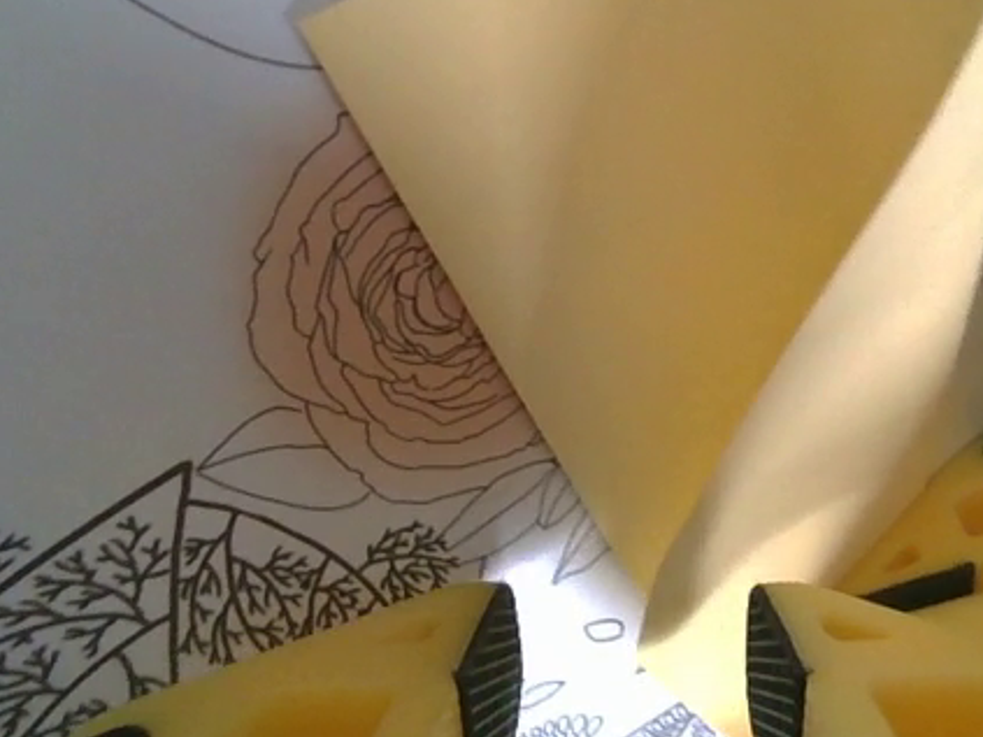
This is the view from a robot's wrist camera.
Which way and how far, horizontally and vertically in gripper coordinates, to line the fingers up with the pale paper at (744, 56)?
Shift 1.2 cm right and 5.2 cm up.

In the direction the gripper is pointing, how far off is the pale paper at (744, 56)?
1 inch.

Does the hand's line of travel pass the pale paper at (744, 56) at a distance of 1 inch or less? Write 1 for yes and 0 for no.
0

